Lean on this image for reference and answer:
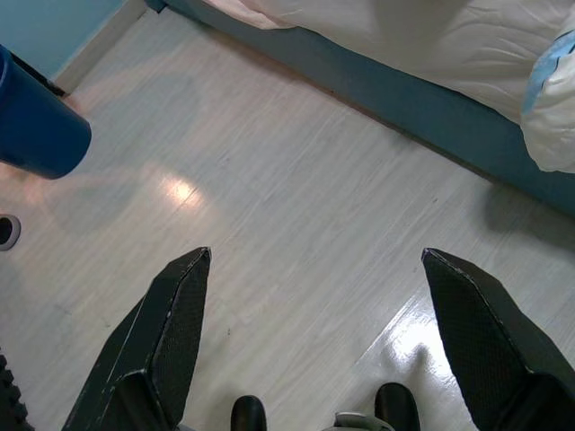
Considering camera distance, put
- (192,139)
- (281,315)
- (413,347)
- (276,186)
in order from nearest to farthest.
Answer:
(413,347) → (281,315) → (276,186) → (192,139)

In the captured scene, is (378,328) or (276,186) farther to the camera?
(276,186)

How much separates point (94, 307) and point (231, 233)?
0.399 metres

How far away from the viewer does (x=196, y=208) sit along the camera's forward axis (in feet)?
2.999

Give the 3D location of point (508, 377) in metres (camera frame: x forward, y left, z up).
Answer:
(0.071, -0.043, -0.032)

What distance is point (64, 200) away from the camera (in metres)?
1.086

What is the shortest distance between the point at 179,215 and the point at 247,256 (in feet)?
0.753

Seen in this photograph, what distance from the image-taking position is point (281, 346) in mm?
717

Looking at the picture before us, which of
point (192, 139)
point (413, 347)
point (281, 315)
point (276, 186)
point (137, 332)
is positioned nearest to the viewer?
point (137, 332)

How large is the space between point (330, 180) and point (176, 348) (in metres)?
0.758

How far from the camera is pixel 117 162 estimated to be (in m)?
1.068

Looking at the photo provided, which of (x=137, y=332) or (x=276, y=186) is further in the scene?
(x=276, y=186)

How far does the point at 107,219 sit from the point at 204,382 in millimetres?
524

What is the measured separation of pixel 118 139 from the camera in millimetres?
1100

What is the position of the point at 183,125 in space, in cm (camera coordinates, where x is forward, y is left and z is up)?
(103.1, 28.8, 24.6)

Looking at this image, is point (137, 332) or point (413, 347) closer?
point (137, 332)

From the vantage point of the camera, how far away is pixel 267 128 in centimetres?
93.1

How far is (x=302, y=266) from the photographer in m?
0.767

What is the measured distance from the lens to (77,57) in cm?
121.6

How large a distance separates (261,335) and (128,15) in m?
1.172

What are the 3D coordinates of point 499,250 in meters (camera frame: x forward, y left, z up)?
(0.662, -0.382, -0.068)

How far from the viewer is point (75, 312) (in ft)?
3.046

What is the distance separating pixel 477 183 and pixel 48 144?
42.83 inches
